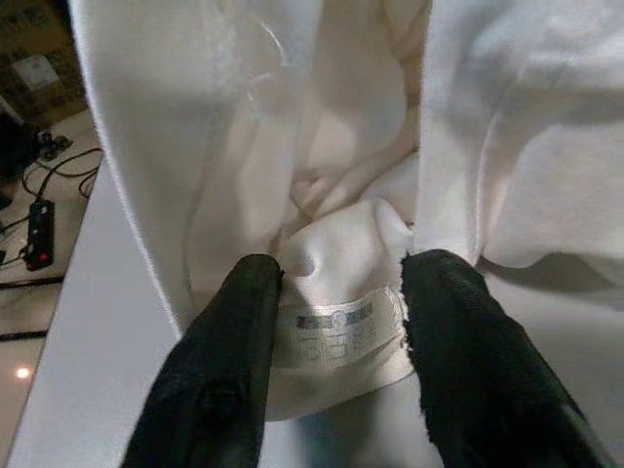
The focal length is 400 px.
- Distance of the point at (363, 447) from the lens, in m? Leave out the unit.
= 0.109
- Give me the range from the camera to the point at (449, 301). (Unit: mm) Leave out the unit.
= 80
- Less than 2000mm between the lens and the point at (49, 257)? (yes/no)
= yes
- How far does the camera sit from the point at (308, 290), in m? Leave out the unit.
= 0.106
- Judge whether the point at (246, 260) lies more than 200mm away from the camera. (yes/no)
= no
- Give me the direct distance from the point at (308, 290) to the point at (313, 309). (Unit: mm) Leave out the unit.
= 5
